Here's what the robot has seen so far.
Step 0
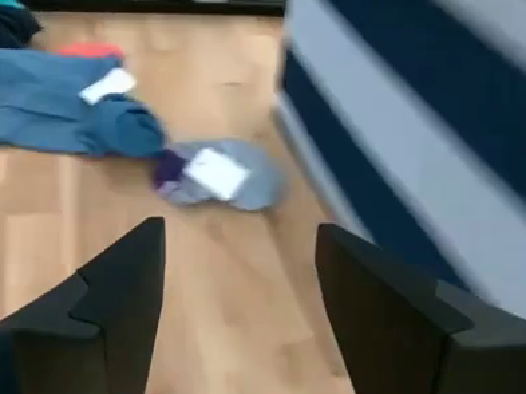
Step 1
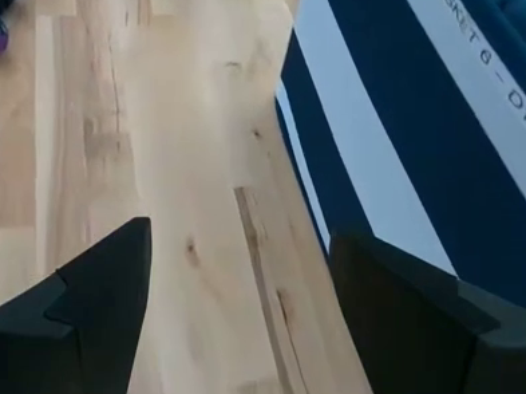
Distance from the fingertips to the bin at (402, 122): 187 millimeters.
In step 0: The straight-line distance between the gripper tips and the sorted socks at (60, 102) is 376 millimeters.
